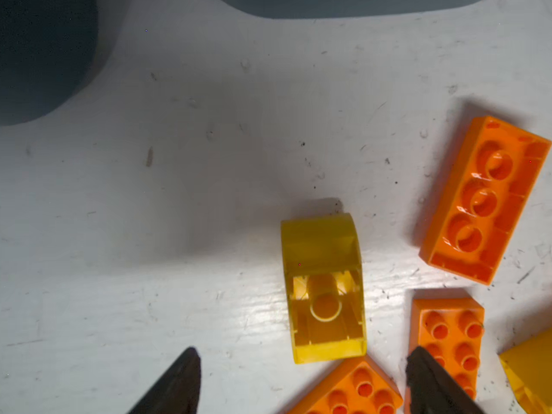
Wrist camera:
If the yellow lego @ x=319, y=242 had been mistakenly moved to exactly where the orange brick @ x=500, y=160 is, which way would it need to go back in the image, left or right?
Left.
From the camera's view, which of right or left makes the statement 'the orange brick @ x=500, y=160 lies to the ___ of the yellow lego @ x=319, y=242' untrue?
Left.
